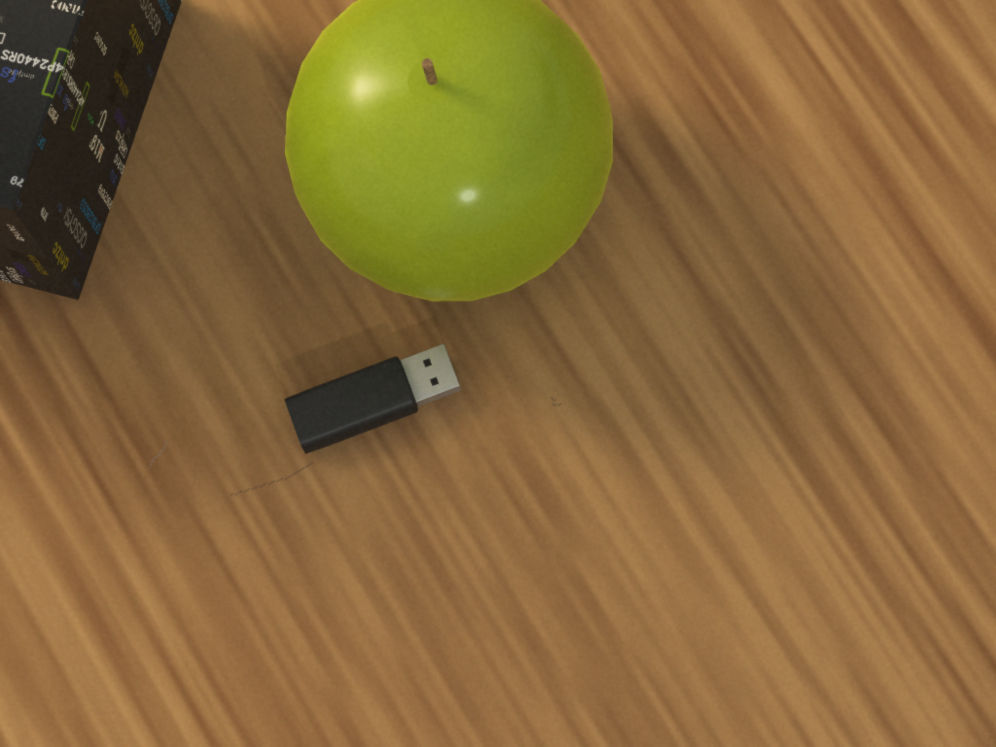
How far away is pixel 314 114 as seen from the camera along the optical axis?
720mm

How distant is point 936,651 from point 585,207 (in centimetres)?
13.7

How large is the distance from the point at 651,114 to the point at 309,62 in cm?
9.9

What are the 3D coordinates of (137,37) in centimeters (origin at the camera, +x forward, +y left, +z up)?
(77.3, 9.2, 8.6)

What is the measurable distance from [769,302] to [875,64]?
0.070m

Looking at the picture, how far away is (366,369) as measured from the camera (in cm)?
75.8

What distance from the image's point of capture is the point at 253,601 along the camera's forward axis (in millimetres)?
753

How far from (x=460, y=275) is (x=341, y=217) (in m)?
0.032

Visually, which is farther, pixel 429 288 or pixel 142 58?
pixel 142 58

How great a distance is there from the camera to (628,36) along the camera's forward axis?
787 millimetres

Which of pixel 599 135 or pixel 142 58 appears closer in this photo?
pixel 599 135

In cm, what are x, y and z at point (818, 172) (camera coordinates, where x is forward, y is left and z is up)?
(77.1, -8.2, 5.1)

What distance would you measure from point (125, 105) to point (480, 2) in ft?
0.361

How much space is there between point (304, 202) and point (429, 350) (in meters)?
0.053

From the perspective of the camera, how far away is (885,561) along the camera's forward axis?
29.15 inches

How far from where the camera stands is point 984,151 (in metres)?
0.769

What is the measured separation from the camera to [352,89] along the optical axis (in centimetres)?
71.3

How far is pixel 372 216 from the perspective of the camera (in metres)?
0.714

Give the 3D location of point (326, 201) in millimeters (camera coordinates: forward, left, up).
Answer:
(722, 41, 41)

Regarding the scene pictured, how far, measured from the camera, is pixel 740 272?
76.6 centimetres

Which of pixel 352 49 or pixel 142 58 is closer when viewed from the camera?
pixel 352 49
